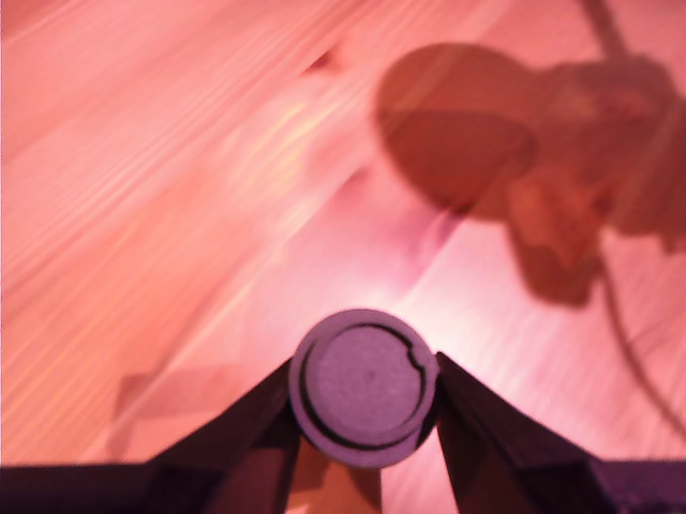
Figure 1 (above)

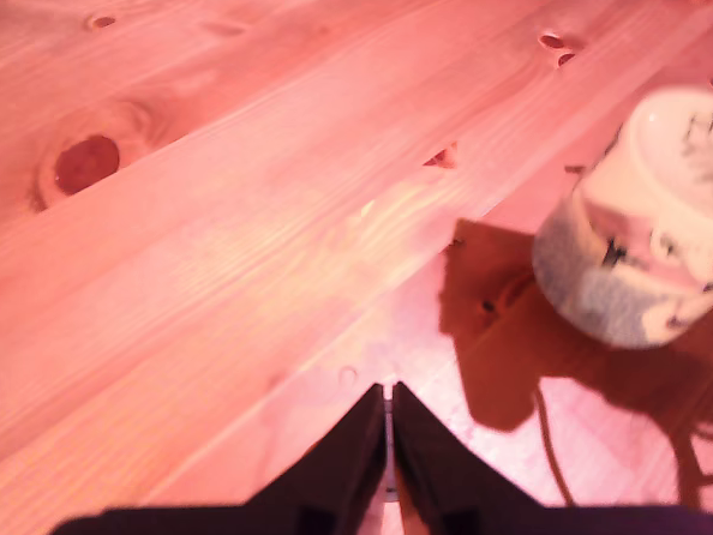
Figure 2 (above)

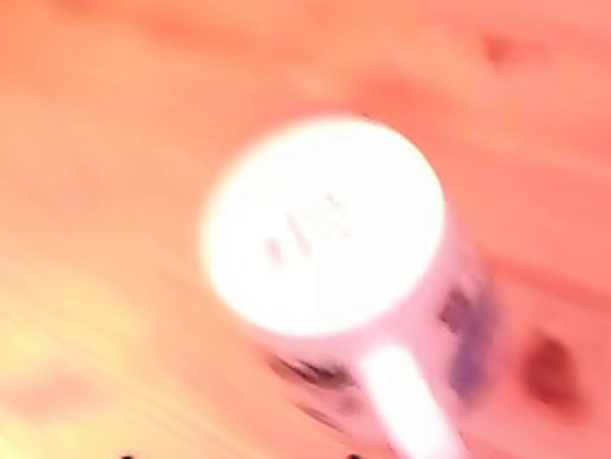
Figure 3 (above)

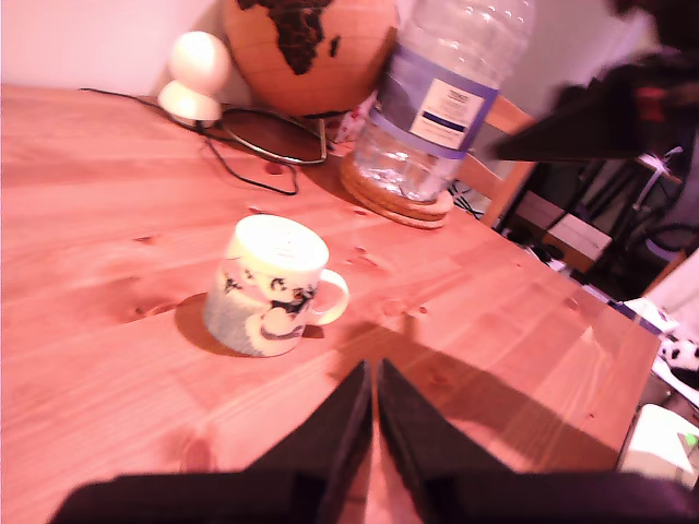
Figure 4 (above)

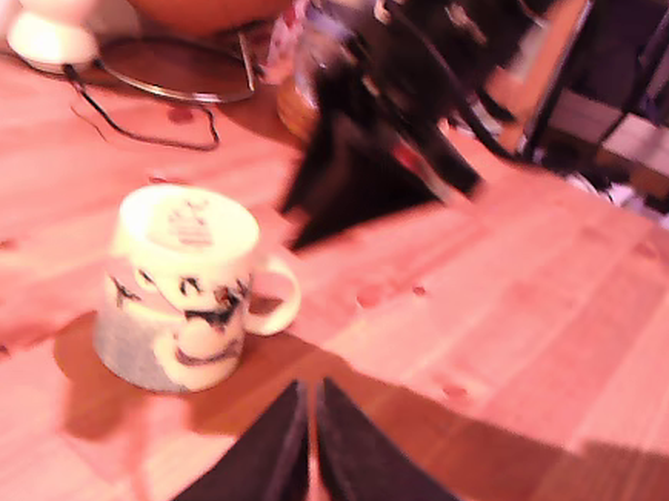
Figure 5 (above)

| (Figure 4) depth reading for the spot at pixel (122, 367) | 32.4 cm |
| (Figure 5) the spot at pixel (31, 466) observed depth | 30.0 cm |
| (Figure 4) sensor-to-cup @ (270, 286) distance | 34.8 cm |
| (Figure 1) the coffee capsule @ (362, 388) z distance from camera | 10.7 cm |
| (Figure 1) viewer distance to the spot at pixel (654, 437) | 17.6 cm |
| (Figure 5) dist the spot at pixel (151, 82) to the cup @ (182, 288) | 44.6 cm |
